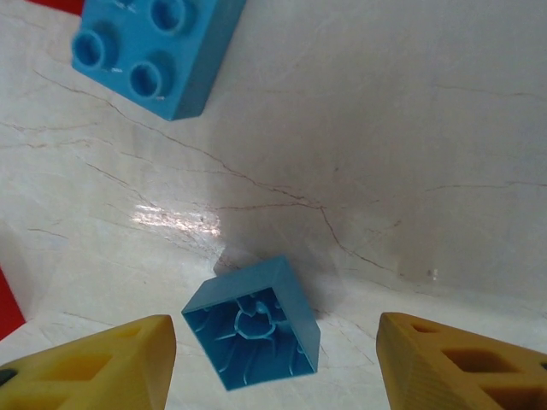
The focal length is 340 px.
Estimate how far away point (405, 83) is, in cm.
9.1
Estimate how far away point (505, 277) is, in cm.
10.2
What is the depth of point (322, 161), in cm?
10.2
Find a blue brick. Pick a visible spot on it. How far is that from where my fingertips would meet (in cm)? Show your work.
Where the fingertips would meet: at (274, 332), depth ≈ 9.3 cm
Blue brick: at (156, 51), depth ≈ 8.2 cm
Ahead = object depth − fingertip depth = 8.2 − 9.3 = -1.1 cm
Right of the fingertips ≈ -2.9 cm
Down from the fingertips ≈ -7.3 cm
Straight-line distance = √(ahead² + right² + down²) = √((-1.1)² + (-2.9)² + (-7.3)²) = 7.9 cm
